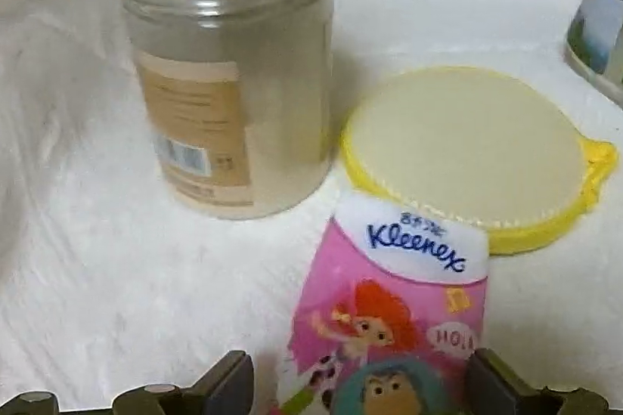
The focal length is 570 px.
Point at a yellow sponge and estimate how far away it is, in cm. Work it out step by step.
Pixel: (466, 147)
Edges: (362, 98), (591, 209)
Apparent size = √((591 − 362)² + (209 − 98)²) = 254 px
Actual size ≈ 10.8 cm
Depth = focal length × actual size ÷ apparent size = 570 × 10.8 ÷ 254 = 24.2 cm
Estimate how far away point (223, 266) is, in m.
0.204
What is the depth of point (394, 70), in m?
0.290
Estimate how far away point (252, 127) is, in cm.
19.5
